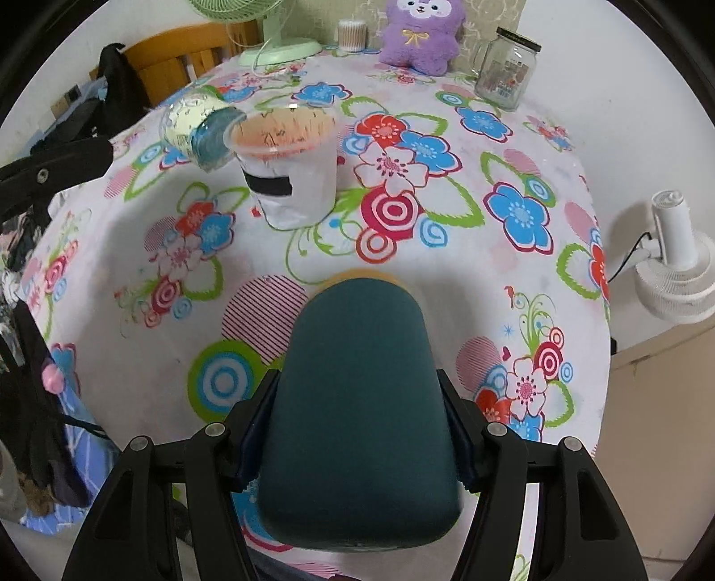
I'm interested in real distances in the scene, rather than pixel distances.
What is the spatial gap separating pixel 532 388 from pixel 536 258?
0.111 metres

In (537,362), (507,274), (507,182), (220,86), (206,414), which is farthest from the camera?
(220,86)

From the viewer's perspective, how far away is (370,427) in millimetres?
73

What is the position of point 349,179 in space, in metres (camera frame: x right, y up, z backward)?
(-0.005, 0.106, -0.215)

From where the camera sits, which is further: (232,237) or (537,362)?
(232,237)

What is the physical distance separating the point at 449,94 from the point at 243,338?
1.396 feet

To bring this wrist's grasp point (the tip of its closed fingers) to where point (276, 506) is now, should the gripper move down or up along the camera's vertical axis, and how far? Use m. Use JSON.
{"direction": "down", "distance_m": 0.023}

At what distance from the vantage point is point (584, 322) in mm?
177

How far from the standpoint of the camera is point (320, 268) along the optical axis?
182 mm

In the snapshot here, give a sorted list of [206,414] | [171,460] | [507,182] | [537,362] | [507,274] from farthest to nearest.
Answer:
[507,182] > [507,274] > [537,362] > [206,414] > [171,460]

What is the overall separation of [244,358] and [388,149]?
22.3cm

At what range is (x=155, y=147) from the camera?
24.3cm

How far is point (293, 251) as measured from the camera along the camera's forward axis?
18.7cm

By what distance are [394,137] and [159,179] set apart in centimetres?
25.5

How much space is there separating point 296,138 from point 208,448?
20.7 cm

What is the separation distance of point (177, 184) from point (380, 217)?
0.671 feet

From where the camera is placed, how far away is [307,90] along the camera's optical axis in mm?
287

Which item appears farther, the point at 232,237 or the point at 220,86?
the point at 220,86

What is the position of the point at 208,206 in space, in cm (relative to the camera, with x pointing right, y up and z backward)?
(-12.7, 8.4, -20.1)

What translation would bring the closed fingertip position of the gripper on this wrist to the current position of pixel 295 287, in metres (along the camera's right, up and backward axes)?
(-0.040, 0.048, -0.047)

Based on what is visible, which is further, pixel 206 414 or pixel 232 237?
pixel 232 237

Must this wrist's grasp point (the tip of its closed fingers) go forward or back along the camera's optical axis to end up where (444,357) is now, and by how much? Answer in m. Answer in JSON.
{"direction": "forward", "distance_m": 0.034}

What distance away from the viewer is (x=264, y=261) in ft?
0.601

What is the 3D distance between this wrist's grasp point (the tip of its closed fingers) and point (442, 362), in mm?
62

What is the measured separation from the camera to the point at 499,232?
0.668 ft

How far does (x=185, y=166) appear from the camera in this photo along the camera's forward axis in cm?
22.4

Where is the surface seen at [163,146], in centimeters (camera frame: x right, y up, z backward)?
(-24.5, 20.2, -24.2)
